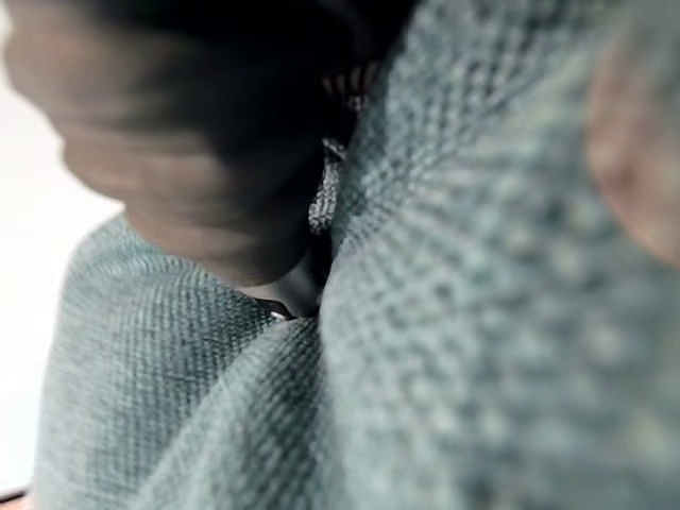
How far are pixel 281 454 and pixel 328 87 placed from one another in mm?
73

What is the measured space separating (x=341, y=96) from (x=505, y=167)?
3.5 centimetres

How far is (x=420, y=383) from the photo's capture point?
63mm

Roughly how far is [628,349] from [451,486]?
0.031m

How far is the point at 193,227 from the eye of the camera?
0.064 m

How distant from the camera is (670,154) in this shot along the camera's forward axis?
0.127ft

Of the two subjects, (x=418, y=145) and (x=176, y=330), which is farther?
(x=176, y=330)

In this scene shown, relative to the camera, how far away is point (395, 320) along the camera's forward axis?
71 millimetres

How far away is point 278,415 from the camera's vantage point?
72 mm

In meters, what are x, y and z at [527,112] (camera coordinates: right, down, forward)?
(0.029, -0.022, 0.047)

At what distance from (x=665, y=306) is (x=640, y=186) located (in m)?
0.015

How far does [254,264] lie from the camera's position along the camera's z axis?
72 millimetres

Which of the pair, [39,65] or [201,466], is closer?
[39,65]

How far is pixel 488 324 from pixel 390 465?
1.30 inches

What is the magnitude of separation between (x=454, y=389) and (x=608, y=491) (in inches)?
0.89

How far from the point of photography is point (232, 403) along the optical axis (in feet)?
0.252

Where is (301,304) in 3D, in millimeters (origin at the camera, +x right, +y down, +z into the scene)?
(-6, 8, 85)

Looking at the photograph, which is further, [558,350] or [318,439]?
[318,439]

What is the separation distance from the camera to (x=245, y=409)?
2.91 inches

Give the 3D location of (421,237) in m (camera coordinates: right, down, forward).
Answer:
(0.019, -0.007, 0.066)

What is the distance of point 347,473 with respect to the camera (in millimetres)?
71
